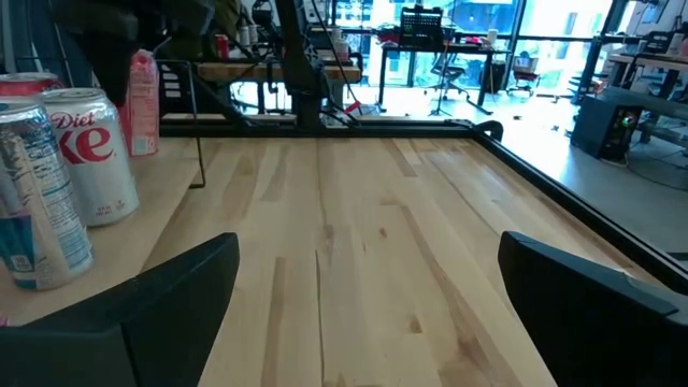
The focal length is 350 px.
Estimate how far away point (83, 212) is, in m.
0.31
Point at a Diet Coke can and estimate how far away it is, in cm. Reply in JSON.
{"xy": [97, 151], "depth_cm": 30.2}
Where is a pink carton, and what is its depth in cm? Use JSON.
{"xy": [144, 102], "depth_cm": 39.0}
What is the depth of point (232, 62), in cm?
182.2
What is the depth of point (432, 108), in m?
3.65
